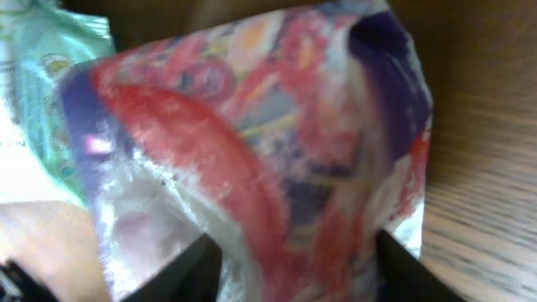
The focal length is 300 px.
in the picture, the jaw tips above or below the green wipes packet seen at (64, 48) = Below
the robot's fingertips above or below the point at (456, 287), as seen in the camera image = Above
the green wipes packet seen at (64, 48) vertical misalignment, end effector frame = Up by 4.9 centimetres
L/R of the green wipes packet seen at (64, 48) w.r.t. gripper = Left
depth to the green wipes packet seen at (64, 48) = 15.5 centimetres
